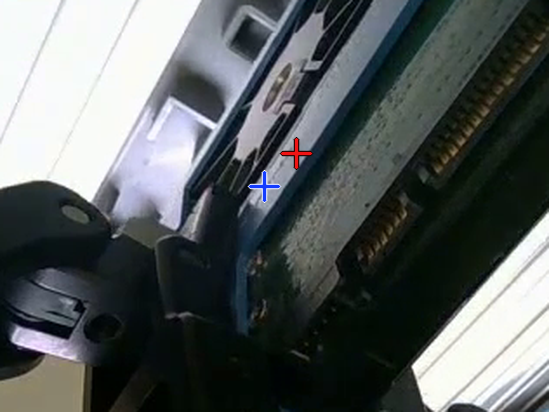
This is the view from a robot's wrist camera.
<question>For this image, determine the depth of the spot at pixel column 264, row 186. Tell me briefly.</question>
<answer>Roughly 13.9 cm from the viewpoint.</answer>
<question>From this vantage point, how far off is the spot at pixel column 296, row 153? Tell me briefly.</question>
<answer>Close to 12.9 cm.</answer>
